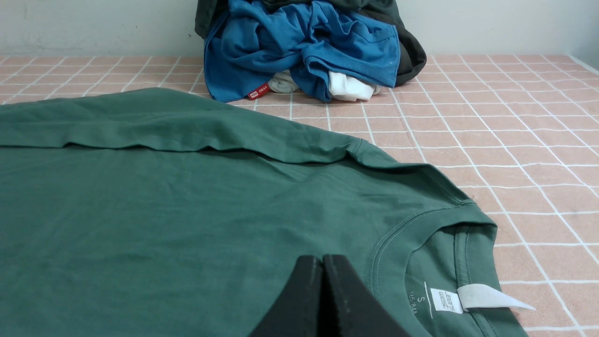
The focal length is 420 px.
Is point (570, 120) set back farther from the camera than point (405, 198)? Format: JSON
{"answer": true}
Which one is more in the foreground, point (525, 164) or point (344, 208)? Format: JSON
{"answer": "point (344, 208)"}
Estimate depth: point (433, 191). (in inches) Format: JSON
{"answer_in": 15.6}
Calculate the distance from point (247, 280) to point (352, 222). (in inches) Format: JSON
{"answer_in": 4.2}
